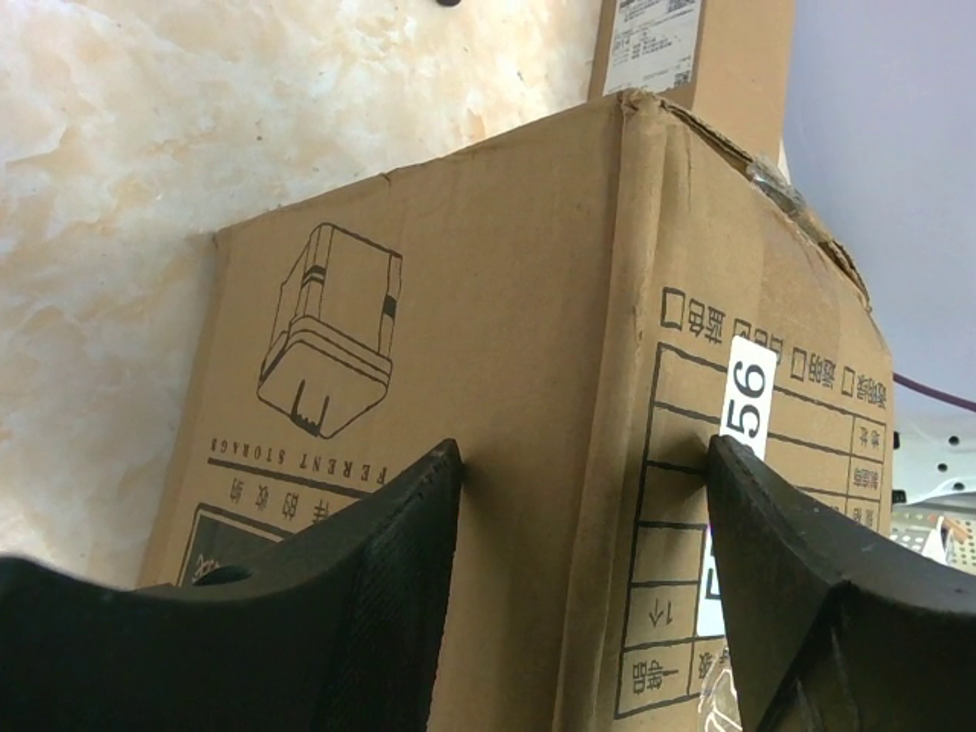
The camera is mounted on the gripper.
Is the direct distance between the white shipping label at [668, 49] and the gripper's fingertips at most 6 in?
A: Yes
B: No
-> B
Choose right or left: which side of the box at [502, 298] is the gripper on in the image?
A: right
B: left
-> A
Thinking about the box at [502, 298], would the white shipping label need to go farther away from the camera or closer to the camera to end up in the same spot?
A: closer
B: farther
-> A
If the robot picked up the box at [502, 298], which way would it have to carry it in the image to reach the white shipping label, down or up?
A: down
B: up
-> B
